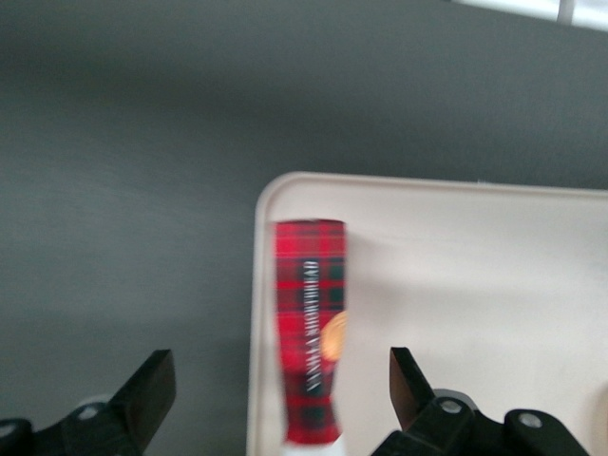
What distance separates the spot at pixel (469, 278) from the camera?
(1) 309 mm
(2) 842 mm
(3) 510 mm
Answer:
(1) 309 mm
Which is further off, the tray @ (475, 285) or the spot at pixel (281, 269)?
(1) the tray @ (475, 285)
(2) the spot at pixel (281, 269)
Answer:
(1) the tray @ (475, 285)
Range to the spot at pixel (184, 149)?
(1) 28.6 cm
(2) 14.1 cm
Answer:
(1) 28.6 cm
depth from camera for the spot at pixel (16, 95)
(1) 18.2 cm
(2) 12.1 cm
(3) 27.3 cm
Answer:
(3) 27.3 cm
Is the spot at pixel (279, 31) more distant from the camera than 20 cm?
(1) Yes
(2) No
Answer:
(1) Yes
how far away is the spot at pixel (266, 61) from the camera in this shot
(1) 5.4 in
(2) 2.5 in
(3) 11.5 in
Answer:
(3) 11.5 in
